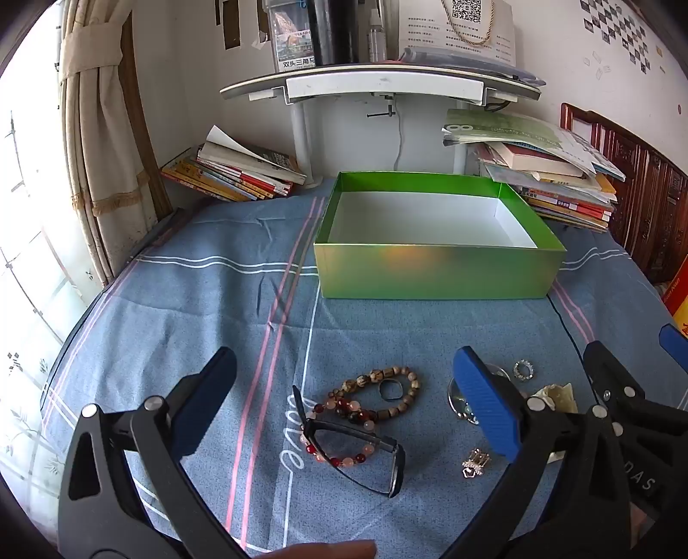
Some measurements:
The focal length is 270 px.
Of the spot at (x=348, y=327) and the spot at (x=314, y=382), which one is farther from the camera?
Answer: the spot at (x=348, y=327)
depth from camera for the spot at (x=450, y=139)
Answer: 32.7 cm
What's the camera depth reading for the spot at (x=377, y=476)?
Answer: 14.6 cm
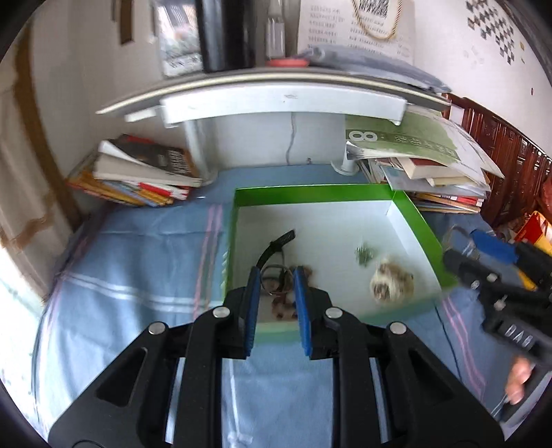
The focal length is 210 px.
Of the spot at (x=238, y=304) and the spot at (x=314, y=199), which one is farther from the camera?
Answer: the spot at (x=314, y=199)
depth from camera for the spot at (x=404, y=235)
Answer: 30.6 cm
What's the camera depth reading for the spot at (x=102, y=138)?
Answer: 39.0 cm
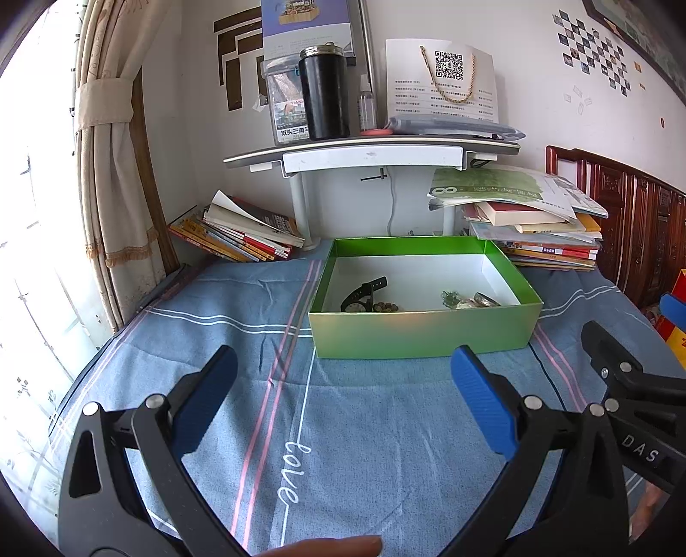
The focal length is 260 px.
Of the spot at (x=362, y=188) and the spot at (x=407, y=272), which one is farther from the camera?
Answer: the spot at (x=362, y=188)
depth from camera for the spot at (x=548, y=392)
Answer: 20.6 cm
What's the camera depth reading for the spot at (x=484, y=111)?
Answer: 40.2 cm
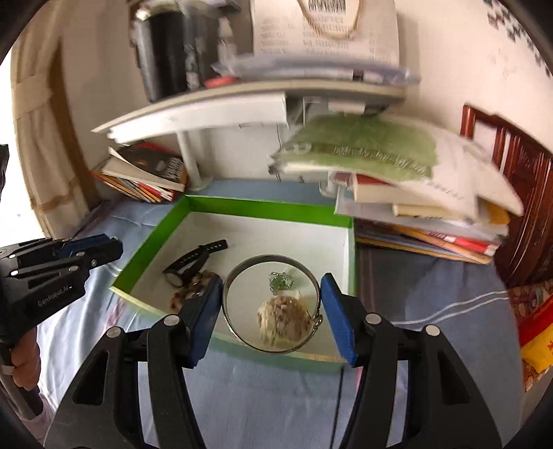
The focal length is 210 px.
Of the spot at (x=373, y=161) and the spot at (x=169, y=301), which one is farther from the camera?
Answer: the spot at (x=169, y=301)
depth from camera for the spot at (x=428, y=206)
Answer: 21.9 cm
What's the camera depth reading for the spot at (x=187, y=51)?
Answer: 21.2 cm
